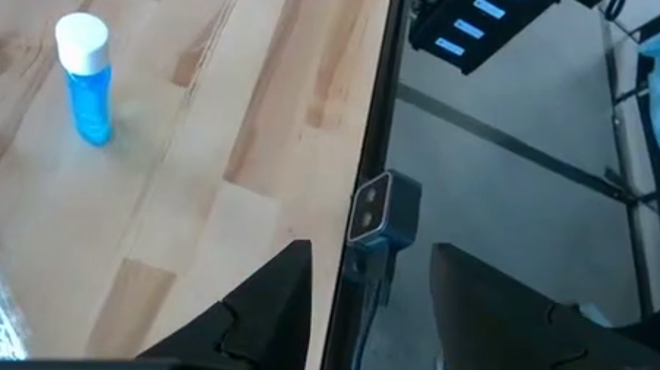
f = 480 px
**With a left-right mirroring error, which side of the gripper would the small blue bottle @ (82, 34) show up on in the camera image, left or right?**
Right

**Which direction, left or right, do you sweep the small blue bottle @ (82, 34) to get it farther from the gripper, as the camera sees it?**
Left

